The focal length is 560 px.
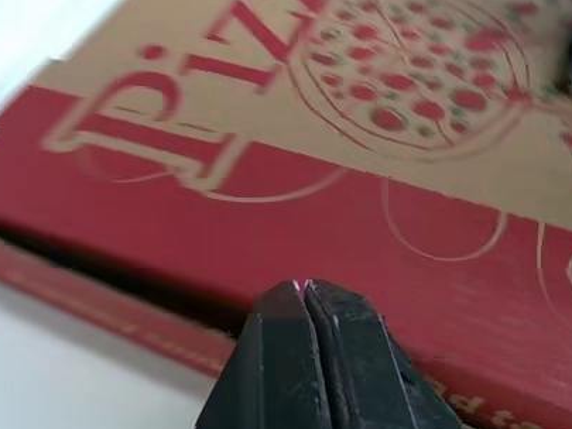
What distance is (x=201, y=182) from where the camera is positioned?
0.146 metres

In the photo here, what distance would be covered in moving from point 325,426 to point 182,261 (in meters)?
0.076

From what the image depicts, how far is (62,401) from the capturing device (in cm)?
16.1

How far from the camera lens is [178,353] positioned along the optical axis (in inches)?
6.26

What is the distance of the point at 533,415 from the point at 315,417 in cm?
6.9

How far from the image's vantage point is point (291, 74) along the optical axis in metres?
0.180

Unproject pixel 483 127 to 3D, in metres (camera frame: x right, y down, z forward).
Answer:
(0.056, -0.025, 0.162)

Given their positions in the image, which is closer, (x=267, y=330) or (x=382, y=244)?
(x=267, y=330)

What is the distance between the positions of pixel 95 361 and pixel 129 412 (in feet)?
0.067

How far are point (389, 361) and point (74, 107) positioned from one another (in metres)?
0.136

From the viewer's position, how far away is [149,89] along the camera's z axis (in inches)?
6.84

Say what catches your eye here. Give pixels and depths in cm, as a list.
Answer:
- box (223, 210): 13.9 cm

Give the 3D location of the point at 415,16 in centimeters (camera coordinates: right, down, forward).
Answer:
(4.6, -7.0, 20.2)

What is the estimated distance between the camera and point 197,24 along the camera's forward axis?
0.199 m

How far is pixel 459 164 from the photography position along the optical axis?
15.1cm

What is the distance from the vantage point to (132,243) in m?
0.133

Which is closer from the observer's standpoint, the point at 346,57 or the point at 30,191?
the point at 30,191

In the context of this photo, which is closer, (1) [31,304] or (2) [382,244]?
(2) [382,244]
